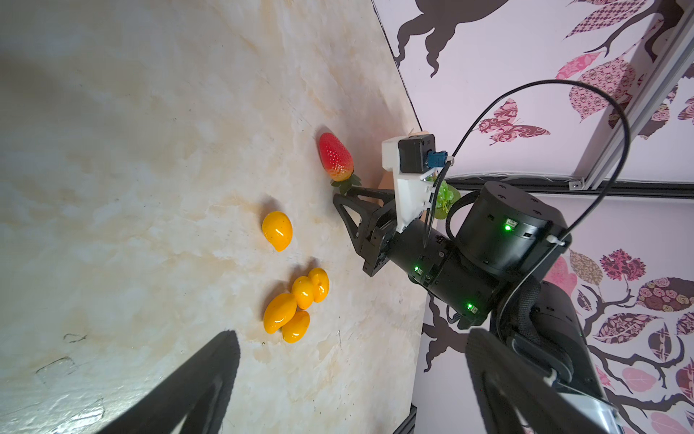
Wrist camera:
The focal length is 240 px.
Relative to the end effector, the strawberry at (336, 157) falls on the left.
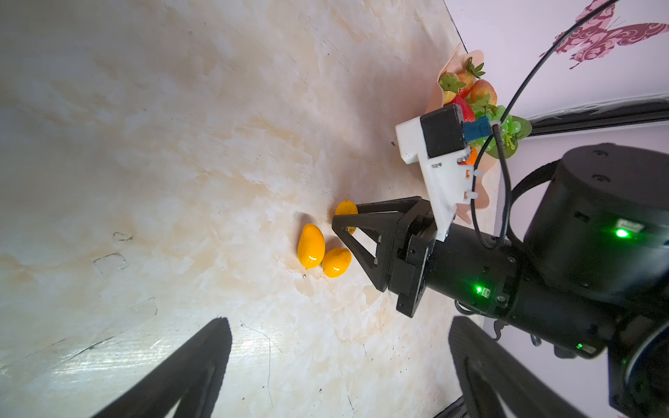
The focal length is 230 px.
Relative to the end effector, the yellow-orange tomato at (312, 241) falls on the left.
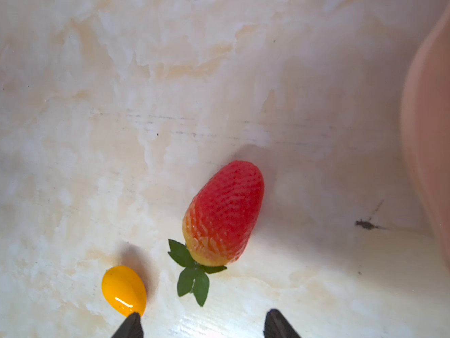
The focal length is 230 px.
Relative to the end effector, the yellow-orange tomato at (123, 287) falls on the left.
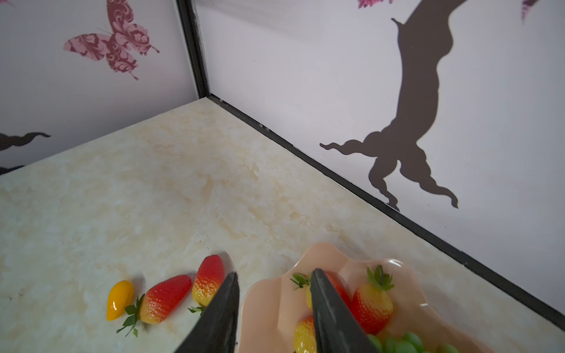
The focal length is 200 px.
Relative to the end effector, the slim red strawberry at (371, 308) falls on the right.
